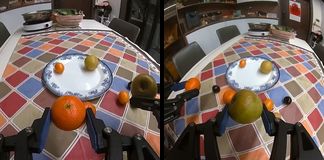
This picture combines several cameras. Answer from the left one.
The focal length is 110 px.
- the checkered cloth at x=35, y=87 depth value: 282 millimeters
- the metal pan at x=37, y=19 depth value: 638 millimeters
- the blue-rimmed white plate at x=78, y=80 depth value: 313 millimeters
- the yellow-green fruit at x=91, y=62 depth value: 329 millimeters
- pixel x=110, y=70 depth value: 343 millimeters
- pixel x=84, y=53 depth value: 446 millimeters
